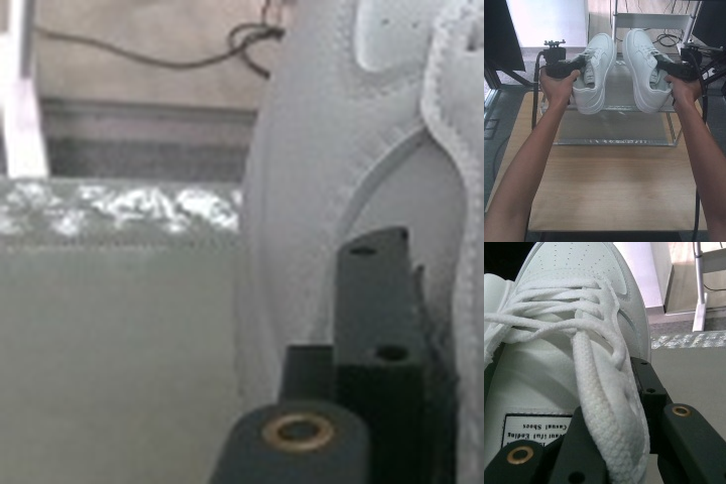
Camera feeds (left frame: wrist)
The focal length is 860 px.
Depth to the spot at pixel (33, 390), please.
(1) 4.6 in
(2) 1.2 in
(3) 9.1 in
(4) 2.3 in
3
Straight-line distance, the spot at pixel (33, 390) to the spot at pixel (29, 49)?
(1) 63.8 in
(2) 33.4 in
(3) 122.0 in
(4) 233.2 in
1
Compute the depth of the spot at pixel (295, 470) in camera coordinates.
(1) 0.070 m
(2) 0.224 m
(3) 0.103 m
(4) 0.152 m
1
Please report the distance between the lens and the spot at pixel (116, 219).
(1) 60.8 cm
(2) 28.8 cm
2
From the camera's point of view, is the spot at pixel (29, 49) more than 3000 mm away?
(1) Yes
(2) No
2
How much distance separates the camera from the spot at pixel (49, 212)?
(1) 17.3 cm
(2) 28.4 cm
2
